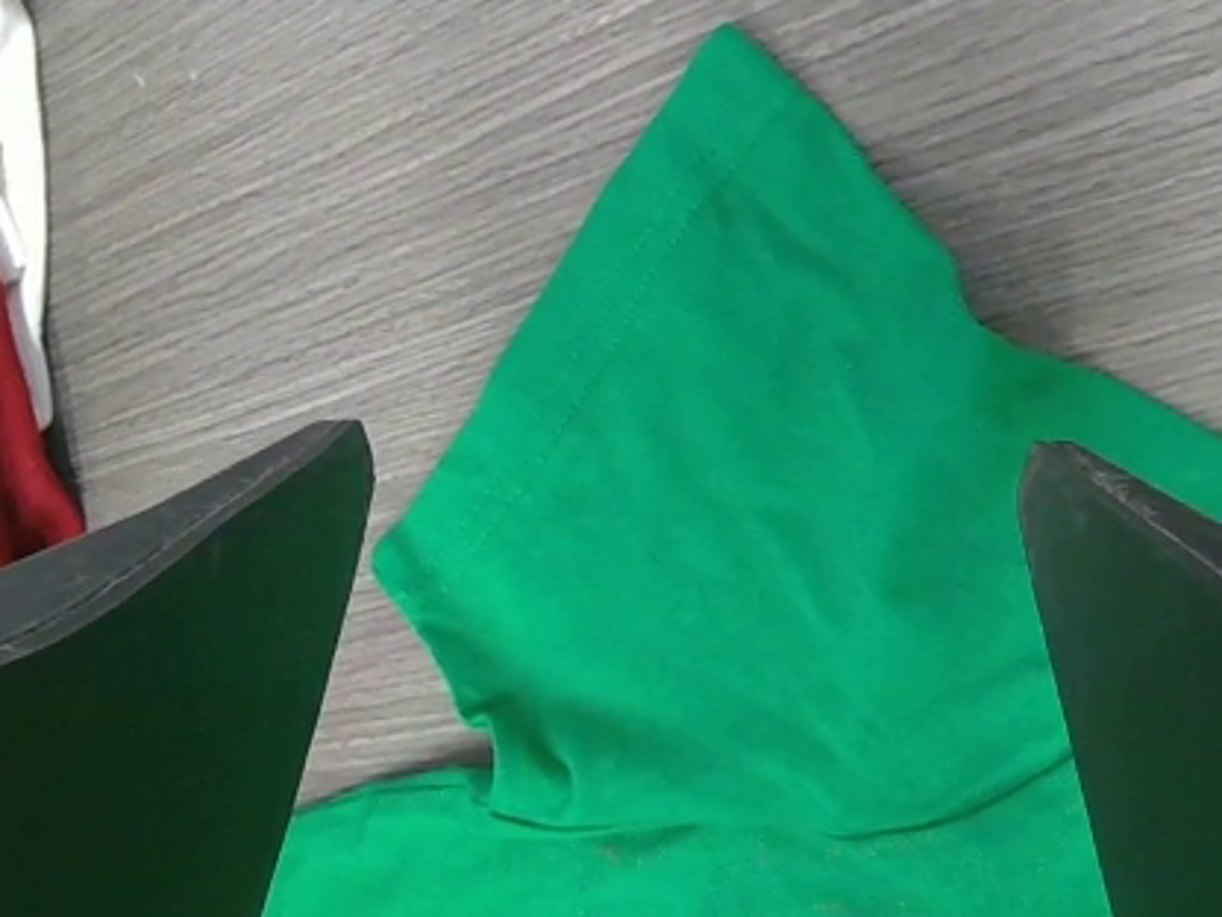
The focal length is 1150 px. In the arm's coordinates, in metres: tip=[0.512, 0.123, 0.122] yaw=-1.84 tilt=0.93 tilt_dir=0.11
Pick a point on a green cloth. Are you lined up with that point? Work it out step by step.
Green cloth: at (709, 559)
Where the gripper would land if lowered vertically: (901, 401)
Gap right in the picture ~ -0.043 m
Gap up in the picture ~ -0.038 m
Picture right, in the arm's axes = (cos(yaw), sin(yaw)) = (cos(-1.84), sin(-1.84)) = (-0.266, -0.964)
Picture up, in the arm's axes = (-sin(yaw), cos(yaw)) = (0.964, -0.266)
Move = gap right * picture right + gap up * picture up = -0.043 * (-0.266, -0.964) + (-0.038) * (0.964, -0.266) = (-0.025, 0.052) m
Target = tip + move = (0.512, 0.123) + (-0.025, 0.052) = (0.487, 0.175) m
Distance to move = sqrt((-0.025)**2 + 0.052**2) = 0.058 m
Lined up (within 0.02 m)? 0.058 >= 0.02, so no
